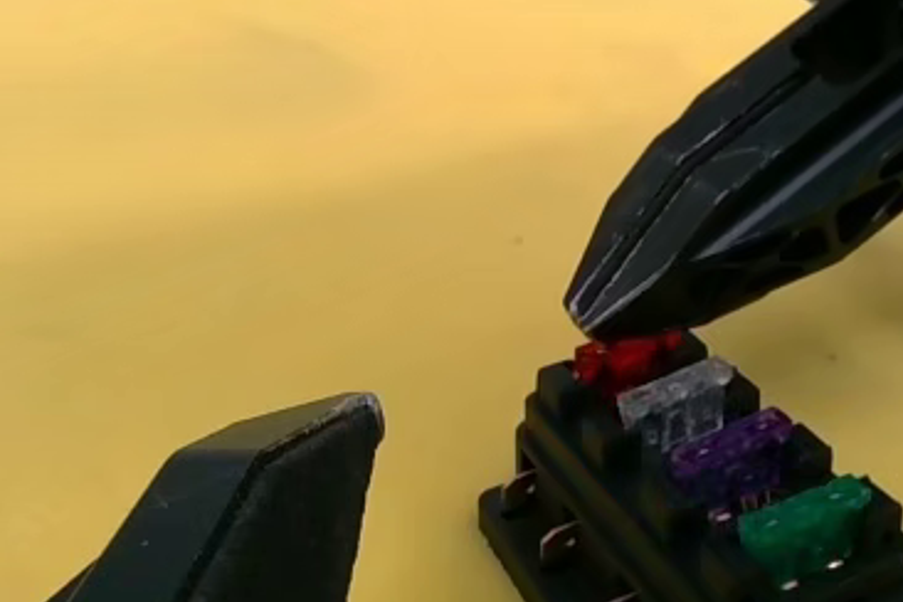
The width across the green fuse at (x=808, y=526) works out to 1.1cm.
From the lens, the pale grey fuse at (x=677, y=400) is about 14.9cm away.
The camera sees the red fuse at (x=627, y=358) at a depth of 15.7cm.
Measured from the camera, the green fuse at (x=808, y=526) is 13.3cm away.
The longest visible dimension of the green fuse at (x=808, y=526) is 1.7cm.
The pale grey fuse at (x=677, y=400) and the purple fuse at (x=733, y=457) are 1.4cm apart.
